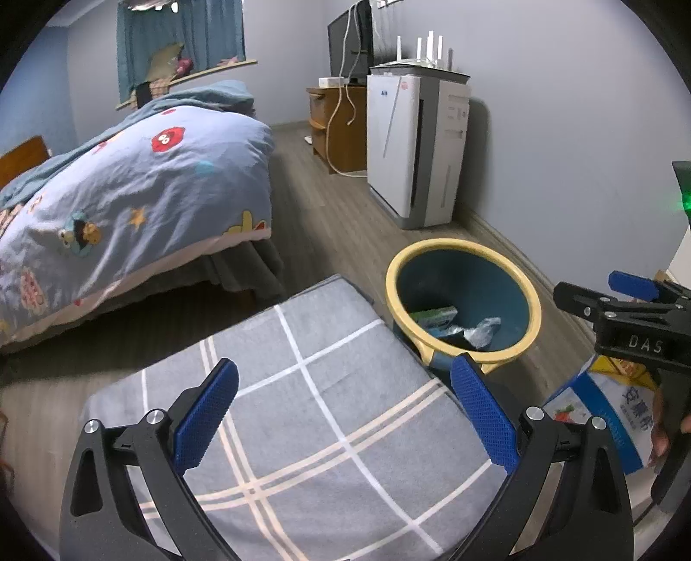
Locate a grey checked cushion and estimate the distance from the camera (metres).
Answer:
[311,432], 0.271 metres

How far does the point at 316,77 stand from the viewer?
2.254 m

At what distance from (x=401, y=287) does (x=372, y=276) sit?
0.357 meters

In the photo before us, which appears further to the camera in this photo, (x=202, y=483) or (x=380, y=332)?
(x=380, y=332)

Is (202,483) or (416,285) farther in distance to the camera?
(416,285)

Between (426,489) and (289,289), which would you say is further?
(289,289)

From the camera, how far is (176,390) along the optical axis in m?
0.298

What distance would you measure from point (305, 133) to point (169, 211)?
2.313 meters

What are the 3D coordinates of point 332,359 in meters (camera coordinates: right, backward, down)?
(-0.017, -0.339, 0.097)

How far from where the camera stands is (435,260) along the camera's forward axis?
0.472 meters

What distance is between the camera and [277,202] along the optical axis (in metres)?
1.165

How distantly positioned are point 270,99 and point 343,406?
3063mm

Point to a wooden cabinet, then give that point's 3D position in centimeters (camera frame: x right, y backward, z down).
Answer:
(339, 125), at (-3.1, -119.5, -82.3)

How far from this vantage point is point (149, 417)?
0.061 metres

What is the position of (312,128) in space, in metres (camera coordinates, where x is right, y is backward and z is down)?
(-0.215, -1.495, -1.011)

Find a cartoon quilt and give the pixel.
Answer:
(130,194)

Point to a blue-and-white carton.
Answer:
[609, 414]

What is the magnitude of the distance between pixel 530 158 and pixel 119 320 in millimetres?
1421

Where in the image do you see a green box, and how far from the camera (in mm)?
(434, 317), 530 mm

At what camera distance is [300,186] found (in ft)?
4.256

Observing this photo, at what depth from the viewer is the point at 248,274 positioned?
0.586 metres

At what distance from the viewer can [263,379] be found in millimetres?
320
